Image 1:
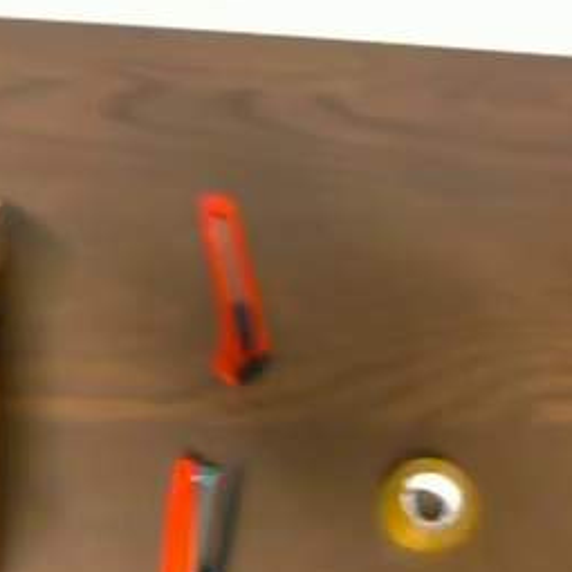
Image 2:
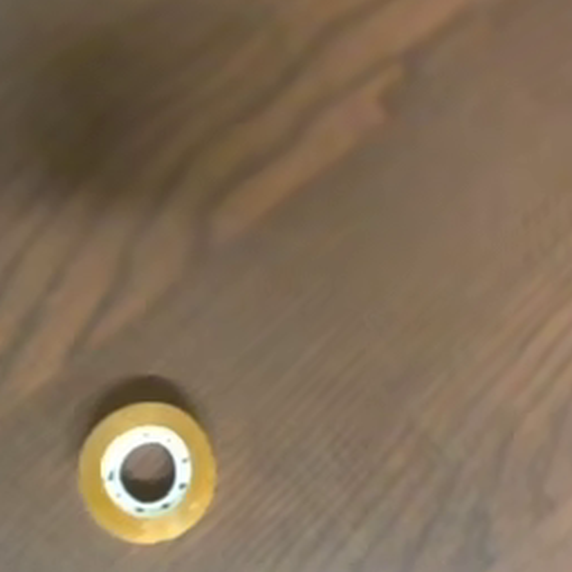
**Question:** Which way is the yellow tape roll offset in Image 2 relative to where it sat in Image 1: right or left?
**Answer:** Left

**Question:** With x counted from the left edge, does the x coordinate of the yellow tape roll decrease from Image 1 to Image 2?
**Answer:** Yes

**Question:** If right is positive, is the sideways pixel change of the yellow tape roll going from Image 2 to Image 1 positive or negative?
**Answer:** Positive

